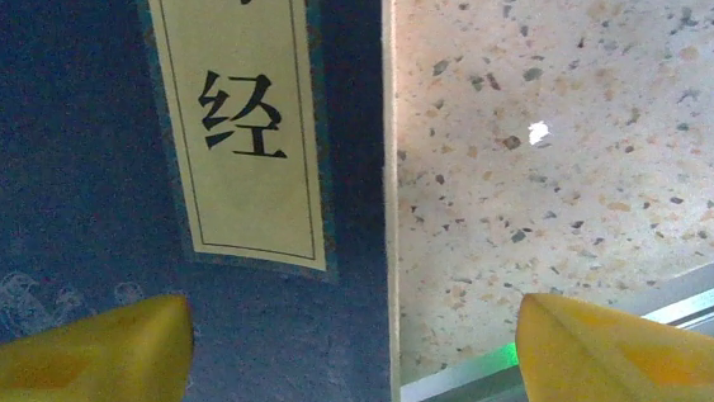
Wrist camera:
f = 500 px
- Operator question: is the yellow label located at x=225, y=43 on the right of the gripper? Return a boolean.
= False
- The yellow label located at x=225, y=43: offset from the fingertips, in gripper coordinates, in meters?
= left 0.024, up 0.047 and forward 0.022
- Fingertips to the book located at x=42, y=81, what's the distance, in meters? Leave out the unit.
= 0.076
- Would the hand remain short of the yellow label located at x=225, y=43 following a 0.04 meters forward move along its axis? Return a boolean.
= False
